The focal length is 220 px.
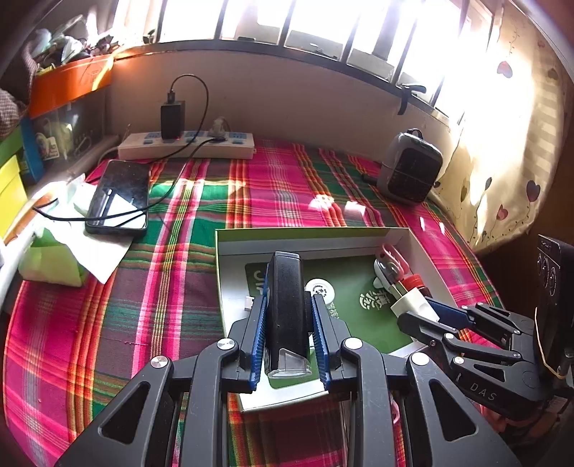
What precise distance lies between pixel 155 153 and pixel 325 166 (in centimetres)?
32.6

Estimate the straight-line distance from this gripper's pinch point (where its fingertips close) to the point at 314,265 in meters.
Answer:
0.105

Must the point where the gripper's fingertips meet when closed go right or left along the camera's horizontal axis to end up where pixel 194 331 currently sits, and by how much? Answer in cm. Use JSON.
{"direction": "left", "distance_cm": 7.3}

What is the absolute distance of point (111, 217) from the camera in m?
0.179

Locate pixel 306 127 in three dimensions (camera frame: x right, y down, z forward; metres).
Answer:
(0.046, -0.269, 0.462)

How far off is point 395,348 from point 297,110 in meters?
0.480

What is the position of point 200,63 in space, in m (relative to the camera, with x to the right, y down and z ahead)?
(-0.179, -0.377, 0.320)

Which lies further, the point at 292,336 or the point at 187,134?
the point at 187,134

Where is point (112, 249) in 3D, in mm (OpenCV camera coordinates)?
(-172, 5, 170)

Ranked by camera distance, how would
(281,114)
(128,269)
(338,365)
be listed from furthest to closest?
1. (281,114)
2. (128,269)
3. (338,365)

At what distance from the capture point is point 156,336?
14.4 centimetres

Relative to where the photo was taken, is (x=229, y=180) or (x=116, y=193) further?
(x=229, y=180)

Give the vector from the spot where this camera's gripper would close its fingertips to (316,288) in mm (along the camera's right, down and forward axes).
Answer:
(26, 4, 58)

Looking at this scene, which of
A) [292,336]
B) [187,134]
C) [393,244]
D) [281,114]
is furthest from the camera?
[281,114]

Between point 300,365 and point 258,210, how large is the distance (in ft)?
0.698

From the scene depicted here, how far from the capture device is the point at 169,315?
0.159 meters

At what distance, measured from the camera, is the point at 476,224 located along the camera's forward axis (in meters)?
0.454

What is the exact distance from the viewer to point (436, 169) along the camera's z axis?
0.333m

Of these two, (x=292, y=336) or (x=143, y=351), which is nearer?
(x=292, y=336)

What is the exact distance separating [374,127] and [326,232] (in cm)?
41.1

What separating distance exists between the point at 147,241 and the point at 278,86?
0.404 m

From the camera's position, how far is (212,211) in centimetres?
25.1

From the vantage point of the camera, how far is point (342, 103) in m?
0.423

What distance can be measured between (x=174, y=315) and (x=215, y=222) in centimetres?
11.7

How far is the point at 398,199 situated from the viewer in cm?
38.8

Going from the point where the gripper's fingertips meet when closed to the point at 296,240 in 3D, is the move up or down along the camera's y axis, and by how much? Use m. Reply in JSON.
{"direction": "up", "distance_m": 0.038}

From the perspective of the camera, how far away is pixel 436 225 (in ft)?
1.270
